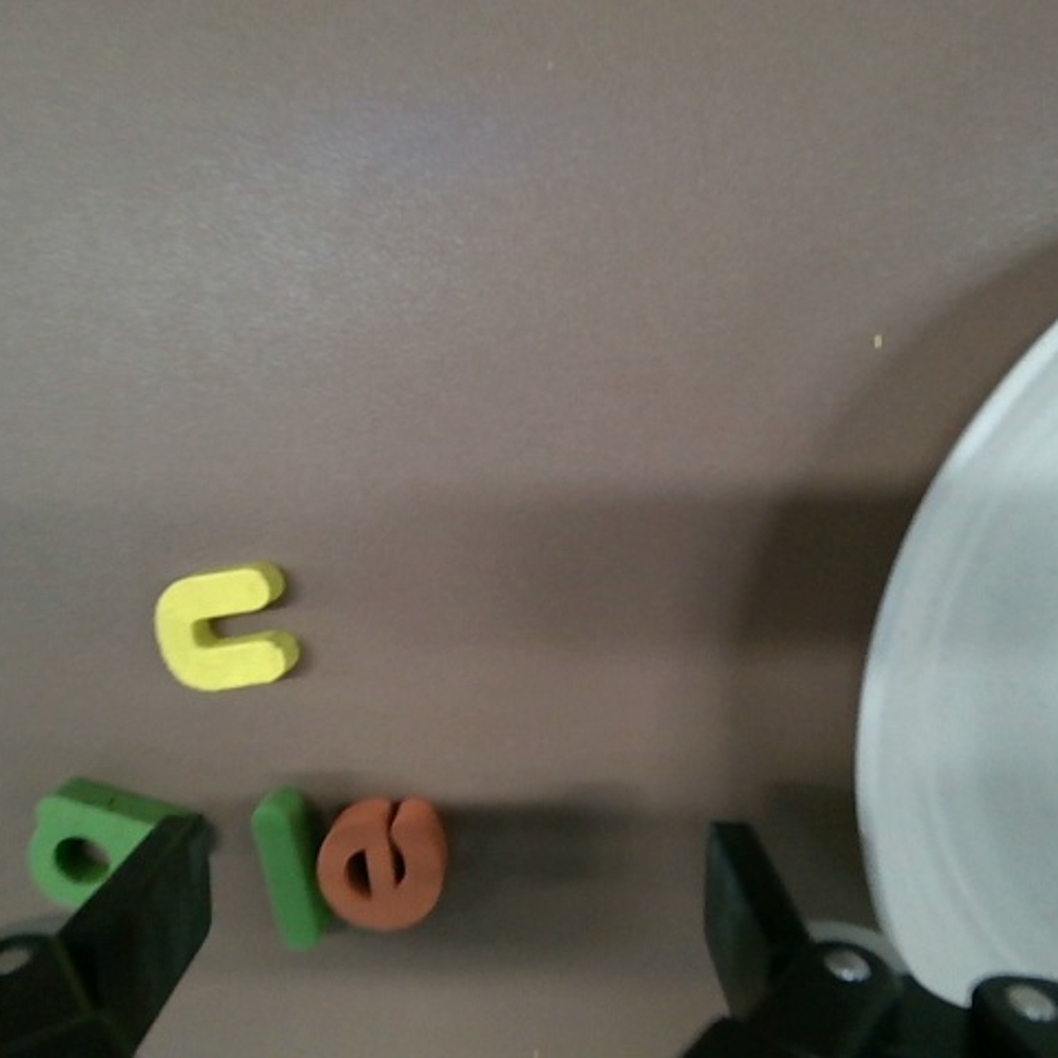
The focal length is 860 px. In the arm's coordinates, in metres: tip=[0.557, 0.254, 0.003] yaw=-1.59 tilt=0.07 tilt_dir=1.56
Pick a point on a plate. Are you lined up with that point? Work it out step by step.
Plate: at (1041, 715)
Going straight down, the gripper lands at: (472, 817)
Error right in the picture ≈ 0.109 m
Error up in the picture ≈ 0.025 m
Picture right, in the arm's axes = (cos(yaw), sin(yaw)) = (cos(-1.59), sin(-1.59)) = (-0.019, -1.000)
Picture up, in the arm's axes = (-sin(yaw), cos(yaw)) = (1.000, -0.019)
Move = error right · picture right + error up · picture up = 0.109 · (-0.019, -1.000) + 0.025 · (1.000, -0.019) = (0.023, -0.109) m
Target = tip + move = (0.557, 0.254) + (0.023, -0.109) = (0.580, 0.145) m
Length of the move = √(0.023² + (-0.109)²) = 0.111 m
Lined up (within 0.02 m)? 0.111 ≥ 0.02, so no
